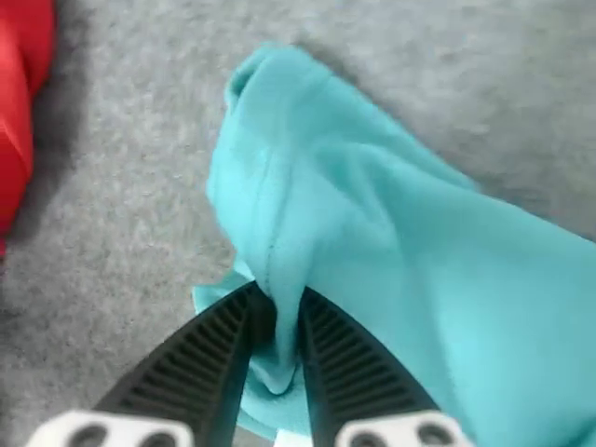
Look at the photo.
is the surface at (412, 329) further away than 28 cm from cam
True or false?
false

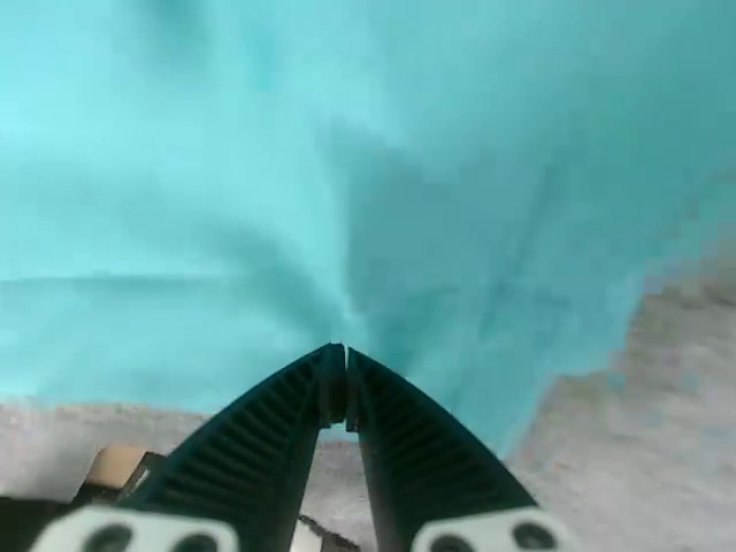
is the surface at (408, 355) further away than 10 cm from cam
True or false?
true

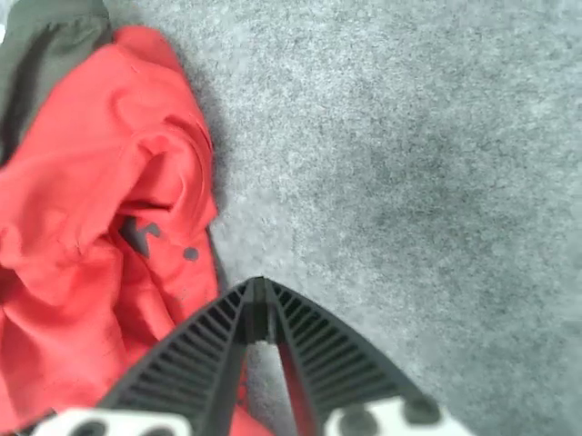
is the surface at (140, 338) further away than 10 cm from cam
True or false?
true

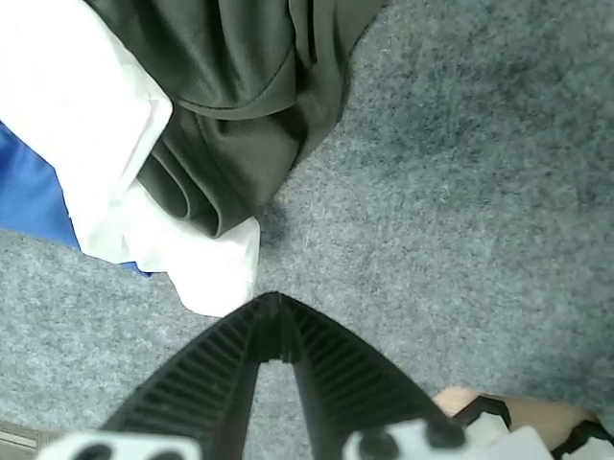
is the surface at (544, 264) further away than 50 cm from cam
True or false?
false

